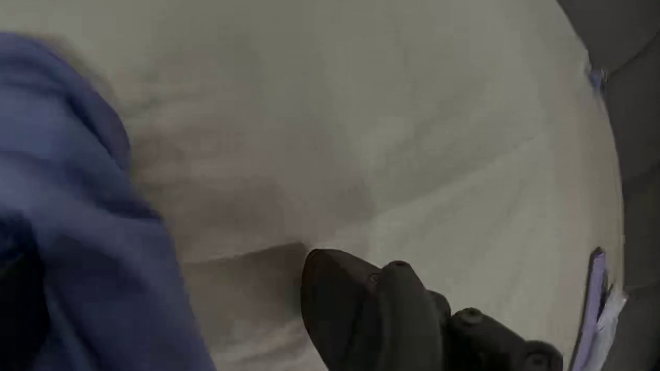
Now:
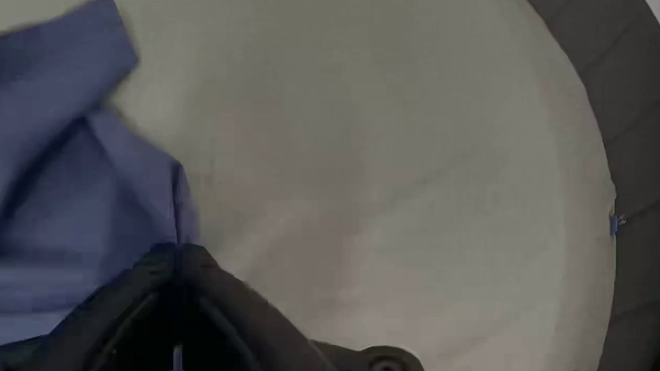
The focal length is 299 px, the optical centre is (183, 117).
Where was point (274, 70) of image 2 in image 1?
out of view
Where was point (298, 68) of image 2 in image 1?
out of view
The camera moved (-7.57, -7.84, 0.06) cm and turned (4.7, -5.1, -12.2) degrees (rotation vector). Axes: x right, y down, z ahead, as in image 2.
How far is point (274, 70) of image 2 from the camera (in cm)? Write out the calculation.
In image 1: out of view, so can't triangulate
Estimated depth ≈ 17.4 cm
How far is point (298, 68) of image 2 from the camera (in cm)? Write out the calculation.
In image 1: out of view, so can't triangulate
Estimated depth ≈ 17.6 cm
